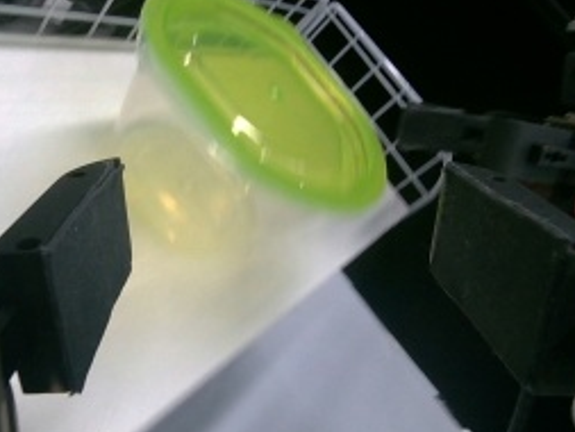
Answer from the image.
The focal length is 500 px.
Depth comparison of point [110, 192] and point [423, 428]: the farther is point [423, 428].
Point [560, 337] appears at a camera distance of 82 mm.
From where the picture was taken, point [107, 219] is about 97 mm away.
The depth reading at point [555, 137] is 229 mm.
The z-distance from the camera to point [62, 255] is 76 mm.
